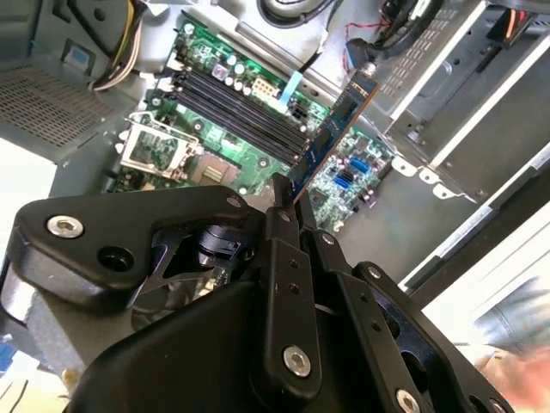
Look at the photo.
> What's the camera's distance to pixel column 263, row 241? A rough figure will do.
Roughly 0.10 metres.
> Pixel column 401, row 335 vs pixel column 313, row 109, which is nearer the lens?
Pretty sure it's pixel column 401, row 335.
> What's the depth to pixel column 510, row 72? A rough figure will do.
Roughly 0.18 metres from the viewpoint.
